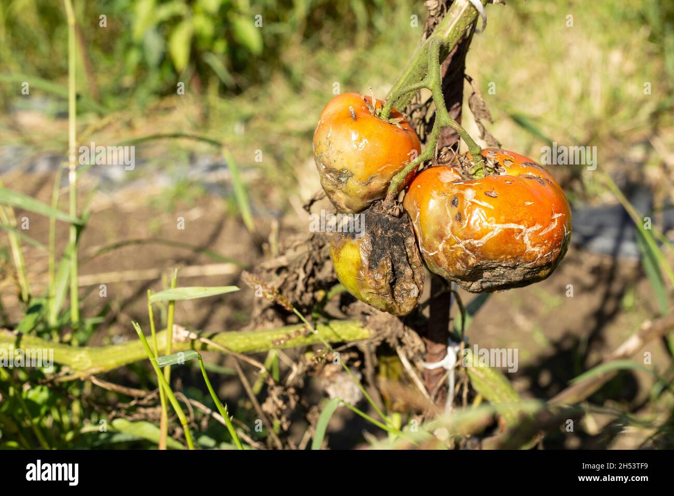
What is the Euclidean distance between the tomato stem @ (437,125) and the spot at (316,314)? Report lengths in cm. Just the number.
20.5
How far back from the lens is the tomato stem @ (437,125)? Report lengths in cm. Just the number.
44.1
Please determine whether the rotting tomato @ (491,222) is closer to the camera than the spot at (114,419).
Yes.
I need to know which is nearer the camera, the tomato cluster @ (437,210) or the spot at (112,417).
tomato cluster @ (437,210)
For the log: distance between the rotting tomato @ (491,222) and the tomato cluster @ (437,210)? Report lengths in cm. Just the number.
2.8
